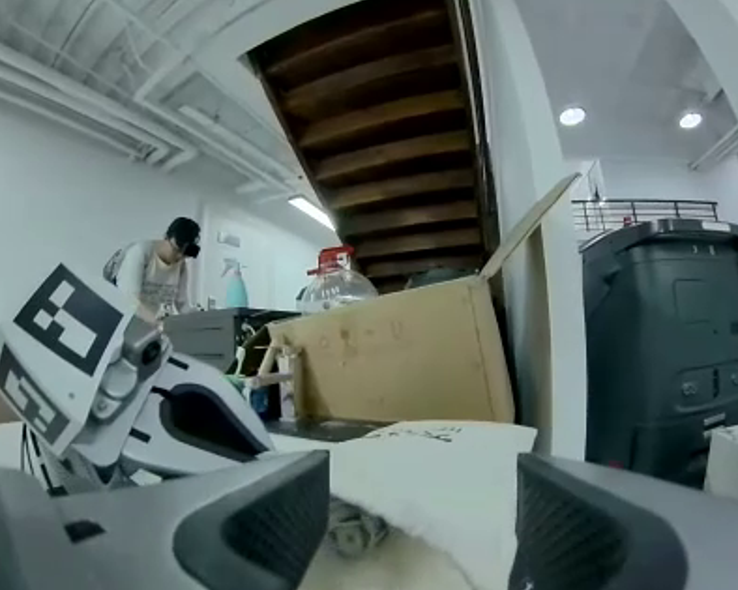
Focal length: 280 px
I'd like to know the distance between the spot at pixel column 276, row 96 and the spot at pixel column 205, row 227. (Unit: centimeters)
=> Approx. 159 centimetres.
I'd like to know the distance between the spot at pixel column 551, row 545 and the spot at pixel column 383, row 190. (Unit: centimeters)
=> Approx. 233 centimetres.
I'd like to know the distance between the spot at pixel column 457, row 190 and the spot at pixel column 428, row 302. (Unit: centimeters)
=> Approx. 181 centimetres.
